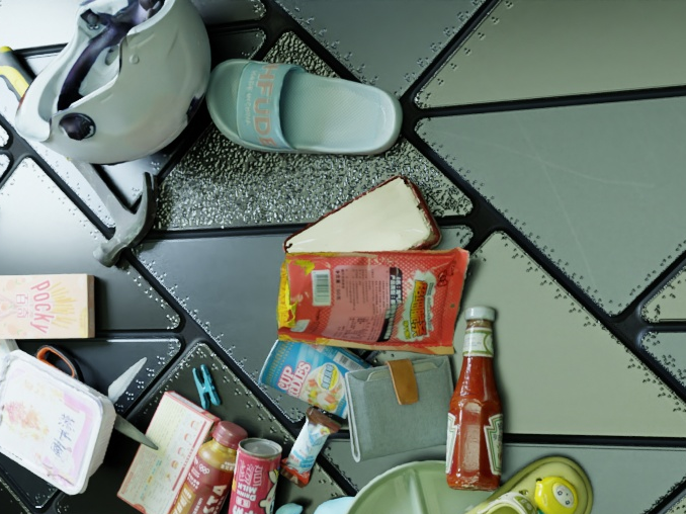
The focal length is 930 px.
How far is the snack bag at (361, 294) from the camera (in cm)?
103.2
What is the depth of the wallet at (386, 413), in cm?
104.6
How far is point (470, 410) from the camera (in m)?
1.006
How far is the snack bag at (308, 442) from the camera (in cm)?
111.9
